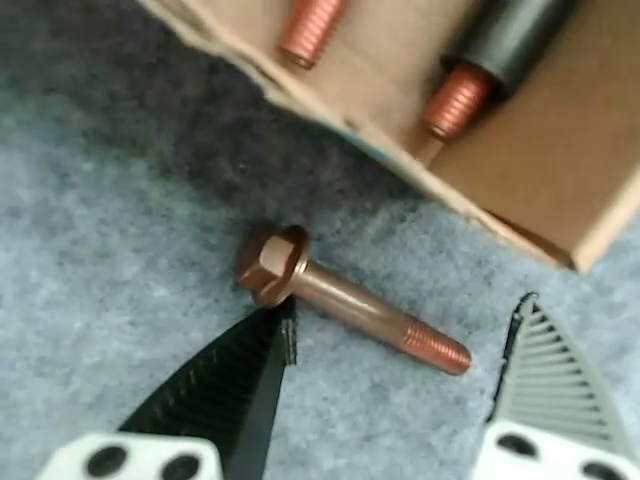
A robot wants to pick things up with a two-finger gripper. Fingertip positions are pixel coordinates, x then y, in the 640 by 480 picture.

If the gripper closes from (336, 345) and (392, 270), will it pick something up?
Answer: Yes

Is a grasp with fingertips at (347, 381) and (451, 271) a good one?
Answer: No

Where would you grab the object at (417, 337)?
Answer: [[338, 343], [388, 269]]

